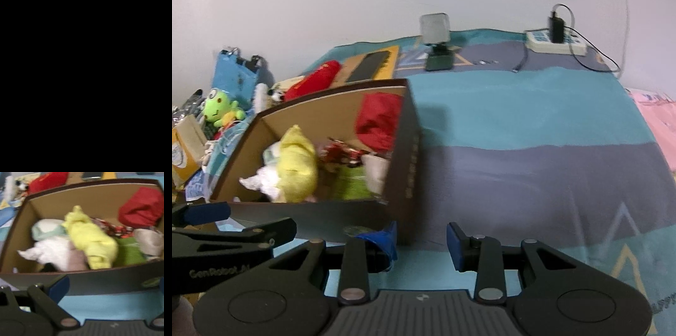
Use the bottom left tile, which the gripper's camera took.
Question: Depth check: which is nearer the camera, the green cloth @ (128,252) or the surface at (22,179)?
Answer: Looks like the green cloth @ (128,252).

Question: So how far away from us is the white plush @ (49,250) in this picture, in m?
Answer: I'd estimate 0.308 m.

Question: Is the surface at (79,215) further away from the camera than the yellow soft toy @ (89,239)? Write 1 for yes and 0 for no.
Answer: 1

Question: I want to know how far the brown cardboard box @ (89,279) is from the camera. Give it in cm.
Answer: The camera is 23.6 cm from the brown cardboard box @ (89,279).

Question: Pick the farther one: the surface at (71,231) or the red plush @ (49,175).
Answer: The red plush @ (49,175) is farther.

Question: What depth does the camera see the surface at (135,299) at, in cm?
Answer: Approximately 28.3 cm.

